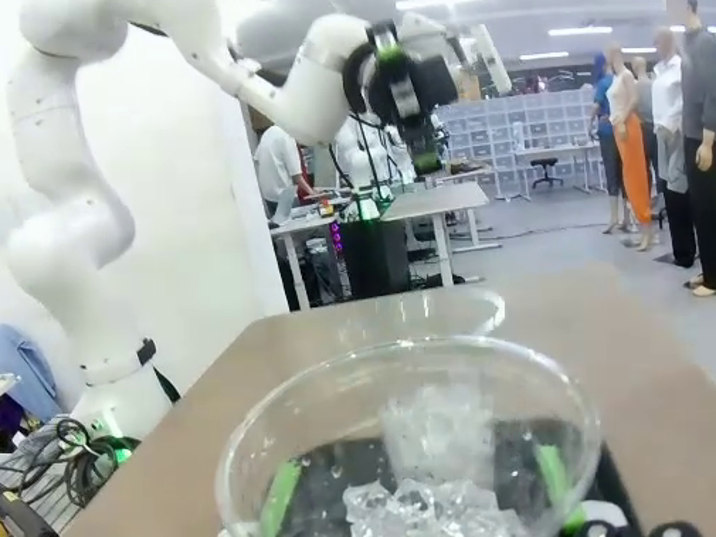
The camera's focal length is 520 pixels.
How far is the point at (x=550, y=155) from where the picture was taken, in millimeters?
Close to 5568mm.
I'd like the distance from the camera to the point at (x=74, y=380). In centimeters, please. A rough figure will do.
It's 215cm away.
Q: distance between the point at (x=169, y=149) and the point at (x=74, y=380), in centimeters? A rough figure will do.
Somewhere around 122cm.
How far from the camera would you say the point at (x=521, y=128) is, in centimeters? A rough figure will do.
The depth is 552cm.
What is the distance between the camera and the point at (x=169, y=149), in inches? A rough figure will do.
The point at (x=169, y=149) sits about 69in away.
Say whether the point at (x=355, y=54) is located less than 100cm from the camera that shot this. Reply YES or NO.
YES.
